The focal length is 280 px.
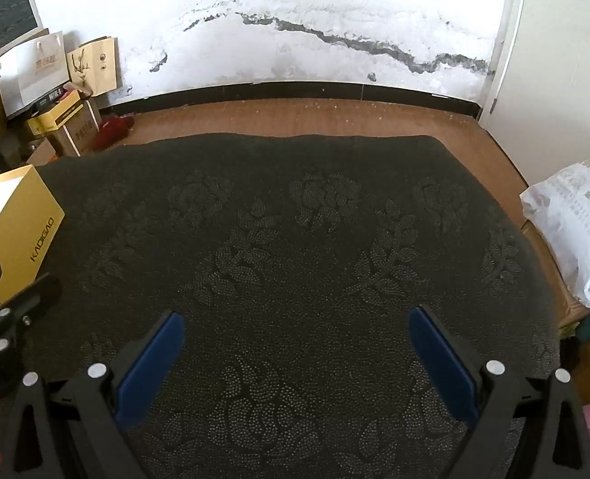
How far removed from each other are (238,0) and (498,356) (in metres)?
1.617

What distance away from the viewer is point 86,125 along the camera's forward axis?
1143 millimetres

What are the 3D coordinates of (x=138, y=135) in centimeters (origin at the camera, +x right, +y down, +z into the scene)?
(-88.8, -58.0, 129.6)

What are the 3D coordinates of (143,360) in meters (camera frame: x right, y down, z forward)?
(-0.050, 0.040, 0.075)

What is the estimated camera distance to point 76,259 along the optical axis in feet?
0.931

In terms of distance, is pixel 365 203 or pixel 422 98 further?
pixel 422 98

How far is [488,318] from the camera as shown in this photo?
0.773ft

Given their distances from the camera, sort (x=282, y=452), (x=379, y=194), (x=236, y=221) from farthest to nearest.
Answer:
(x=379, y=194)
(x=236, y=221)
(x=282, y=452)

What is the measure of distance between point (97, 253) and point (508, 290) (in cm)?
51.4

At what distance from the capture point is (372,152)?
0.401 m

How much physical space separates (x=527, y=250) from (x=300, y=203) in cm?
33.2

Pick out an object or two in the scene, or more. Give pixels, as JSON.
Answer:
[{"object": "white printed sack", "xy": [589, 218]}, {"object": "box", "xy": [8, 232]}]

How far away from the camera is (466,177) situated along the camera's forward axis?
0.372 metres

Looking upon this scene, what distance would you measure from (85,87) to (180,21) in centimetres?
67.0

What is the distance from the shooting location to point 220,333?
23.9 cm

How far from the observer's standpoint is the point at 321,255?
0.950ft

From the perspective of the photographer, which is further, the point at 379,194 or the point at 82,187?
the point at 82,187

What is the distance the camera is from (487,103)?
1254 mm
